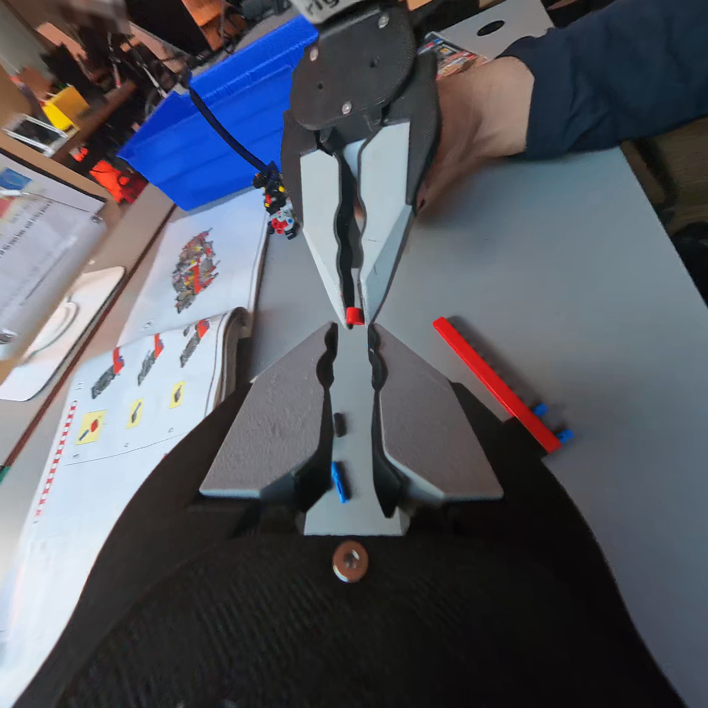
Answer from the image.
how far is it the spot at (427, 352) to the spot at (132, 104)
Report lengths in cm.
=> 249.7
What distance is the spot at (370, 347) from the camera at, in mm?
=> 126
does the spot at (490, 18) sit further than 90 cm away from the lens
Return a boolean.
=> False
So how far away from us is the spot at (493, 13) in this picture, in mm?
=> 435
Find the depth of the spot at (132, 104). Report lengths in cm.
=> 173.2
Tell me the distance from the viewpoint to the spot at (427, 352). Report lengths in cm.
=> 20.5
